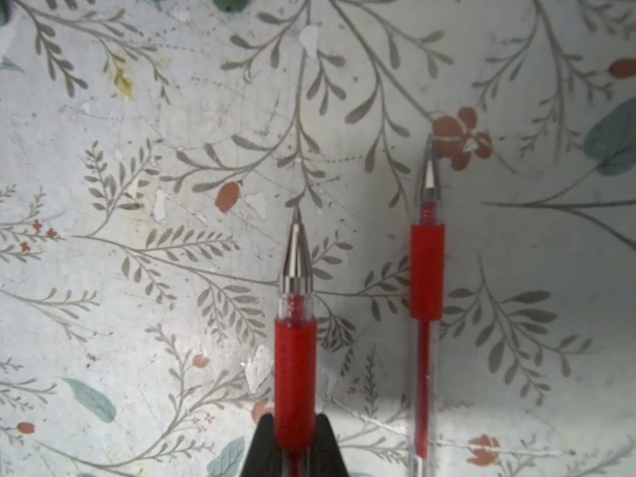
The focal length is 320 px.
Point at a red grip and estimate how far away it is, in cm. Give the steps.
Location: (427, 236)
Edge pixels: (427, 225), (427, 320)
Apparent size = 320 - 225 = 95 px
True size ~ 2.9 cm
Depth = focal length * true size / apparent size = 320 * 2.9 / 95 = 9.8 cm
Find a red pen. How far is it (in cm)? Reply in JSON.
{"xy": [301, 360], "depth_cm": 7.5}
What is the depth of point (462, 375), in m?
0.12
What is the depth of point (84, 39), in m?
0.11
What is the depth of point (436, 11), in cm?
9.9
